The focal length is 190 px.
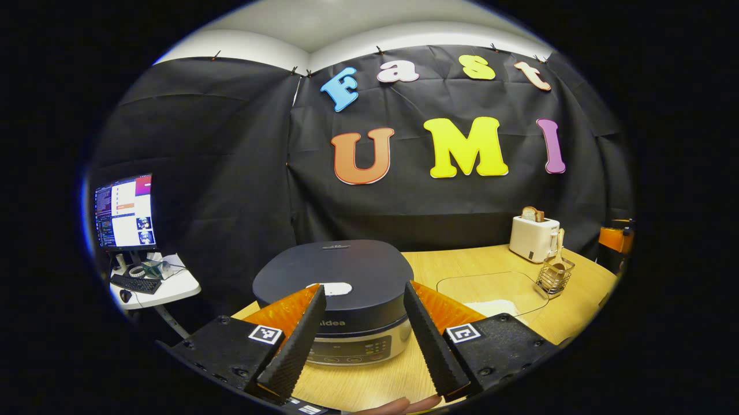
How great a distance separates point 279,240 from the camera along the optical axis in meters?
0.843

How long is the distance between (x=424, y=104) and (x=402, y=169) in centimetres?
36.7

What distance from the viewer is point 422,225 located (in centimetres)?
73.5

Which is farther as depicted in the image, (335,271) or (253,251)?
(253,251)

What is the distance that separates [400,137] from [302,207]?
23.62 inches

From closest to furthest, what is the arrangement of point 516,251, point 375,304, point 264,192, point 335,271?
point 375,304
point 335,271
point 516,251
point 264,192

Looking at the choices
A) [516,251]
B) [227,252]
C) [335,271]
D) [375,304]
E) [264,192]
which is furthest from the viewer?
[264,192]

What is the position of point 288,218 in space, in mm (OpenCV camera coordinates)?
(-412, 51, 885)

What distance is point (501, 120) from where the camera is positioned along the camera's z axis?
53.4 centimetres

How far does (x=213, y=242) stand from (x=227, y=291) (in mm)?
279

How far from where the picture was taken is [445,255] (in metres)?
0.660

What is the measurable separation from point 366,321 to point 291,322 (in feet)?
0.278

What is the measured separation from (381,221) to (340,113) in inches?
25.56

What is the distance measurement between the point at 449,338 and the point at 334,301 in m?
0.116

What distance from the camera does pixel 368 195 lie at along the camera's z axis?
77.7 centimetres

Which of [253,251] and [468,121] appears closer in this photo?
[468,121]

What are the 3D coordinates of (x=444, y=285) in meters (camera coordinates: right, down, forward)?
(0.213, 0.238, 0.437)

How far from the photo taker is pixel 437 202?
700 mm

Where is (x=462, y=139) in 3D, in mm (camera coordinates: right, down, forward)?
(383, -325, 626)

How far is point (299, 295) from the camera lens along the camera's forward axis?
0.392 ft

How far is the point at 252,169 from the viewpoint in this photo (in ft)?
2.445

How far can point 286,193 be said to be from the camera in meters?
0.878

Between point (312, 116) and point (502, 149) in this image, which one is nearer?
point (502, 149)
